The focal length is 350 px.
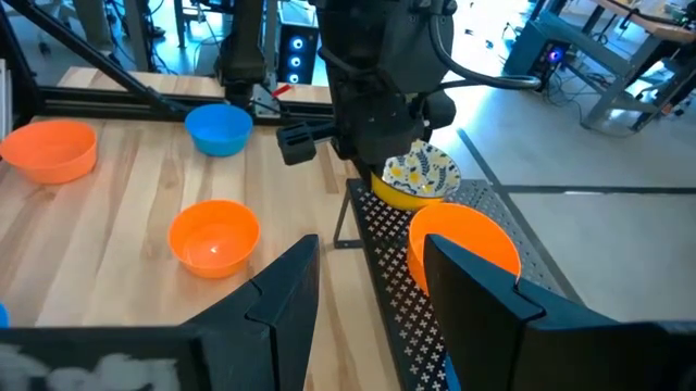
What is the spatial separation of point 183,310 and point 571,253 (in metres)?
2.132

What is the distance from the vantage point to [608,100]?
10.022ft

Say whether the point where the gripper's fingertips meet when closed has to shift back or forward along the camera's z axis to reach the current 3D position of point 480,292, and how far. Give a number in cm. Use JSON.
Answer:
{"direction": "back", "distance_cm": 3.7}

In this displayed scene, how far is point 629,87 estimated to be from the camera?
3279 millimetres

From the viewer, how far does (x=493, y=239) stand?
39.8 cm

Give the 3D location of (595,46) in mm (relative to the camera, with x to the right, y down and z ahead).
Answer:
(2204, -1308, 3097)

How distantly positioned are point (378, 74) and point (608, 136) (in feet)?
12.130

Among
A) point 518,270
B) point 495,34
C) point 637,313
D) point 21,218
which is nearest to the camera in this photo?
point 518,270

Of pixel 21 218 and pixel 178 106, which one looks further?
pixel 178 106

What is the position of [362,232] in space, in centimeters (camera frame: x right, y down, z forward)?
(1.9, 4.6, 41.4)

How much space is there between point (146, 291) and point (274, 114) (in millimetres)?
432

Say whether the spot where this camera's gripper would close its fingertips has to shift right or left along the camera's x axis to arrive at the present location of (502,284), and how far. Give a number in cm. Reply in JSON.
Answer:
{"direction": "right", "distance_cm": 2.2}

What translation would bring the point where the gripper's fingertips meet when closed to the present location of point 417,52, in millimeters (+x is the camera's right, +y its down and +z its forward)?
(40, -119, 142)

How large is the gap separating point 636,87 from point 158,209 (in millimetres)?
4283

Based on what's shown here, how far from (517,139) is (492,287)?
3.044 m

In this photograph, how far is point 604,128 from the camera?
3.201 metres

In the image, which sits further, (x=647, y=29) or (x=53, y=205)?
(x=647, y=29)

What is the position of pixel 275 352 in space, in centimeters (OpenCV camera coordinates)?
(-1.2, 2.7, 6.1)

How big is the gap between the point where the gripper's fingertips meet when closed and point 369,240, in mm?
302

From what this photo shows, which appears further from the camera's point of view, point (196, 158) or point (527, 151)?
point (527, 151)

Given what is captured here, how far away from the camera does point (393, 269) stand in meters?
0.384

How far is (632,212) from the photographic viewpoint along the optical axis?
2.368 metres

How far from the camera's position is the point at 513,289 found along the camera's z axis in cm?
7.0

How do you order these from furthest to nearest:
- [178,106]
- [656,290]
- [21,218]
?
[656,290]
[178,106]
[21,218]

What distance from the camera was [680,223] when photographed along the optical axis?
2371mm

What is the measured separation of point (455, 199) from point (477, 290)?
0.433 metres

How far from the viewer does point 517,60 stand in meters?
3.547
